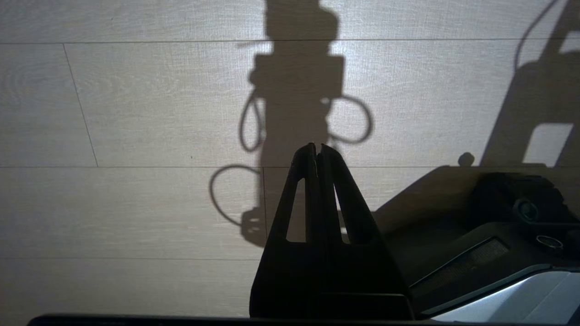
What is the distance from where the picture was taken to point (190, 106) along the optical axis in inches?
18.46

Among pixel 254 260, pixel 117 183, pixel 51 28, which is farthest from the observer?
pixel 254 260

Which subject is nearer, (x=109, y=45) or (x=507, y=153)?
(x=109, y=45)

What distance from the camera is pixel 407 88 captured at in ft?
1.482

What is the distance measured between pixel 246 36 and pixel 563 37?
446mm

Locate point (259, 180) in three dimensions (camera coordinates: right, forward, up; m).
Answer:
(-0.052, 0.514, -0.030)

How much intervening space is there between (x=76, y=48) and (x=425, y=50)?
509mm

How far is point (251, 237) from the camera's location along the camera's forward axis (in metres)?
0.560

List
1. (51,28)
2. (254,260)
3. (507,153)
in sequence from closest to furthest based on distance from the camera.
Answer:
1. (51,28)
2. (507,153)
3. (254,260)

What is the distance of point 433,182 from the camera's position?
1.668 ft

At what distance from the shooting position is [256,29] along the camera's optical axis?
425 mm

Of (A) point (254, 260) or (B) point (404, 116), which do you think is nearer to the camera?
(B) point (404, 116)

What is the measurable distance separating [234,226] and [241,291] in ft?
0.523

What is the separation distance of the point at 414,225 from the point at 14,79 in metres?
0.698

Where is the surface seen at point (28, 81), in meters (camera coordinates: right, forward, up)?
(-0.407, 0.467, 0.127)

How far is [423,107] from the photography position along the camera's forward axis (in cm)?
46.1

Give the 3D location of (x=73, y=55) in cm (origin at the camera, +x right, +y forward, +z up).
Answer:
(-32.2, 44.7, 16.0)

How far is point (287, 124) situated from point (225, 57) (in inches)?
5.27

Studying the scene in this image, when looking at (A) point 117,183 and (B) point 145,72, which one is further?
(A) point 117,183

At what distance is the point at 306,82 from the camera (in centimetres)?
45.1

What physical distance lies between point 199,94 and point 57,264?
48.8 cm

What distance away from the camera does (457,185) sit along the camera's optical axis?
20.11 inches

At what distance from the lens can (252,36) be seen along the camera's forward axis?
0.429 meters
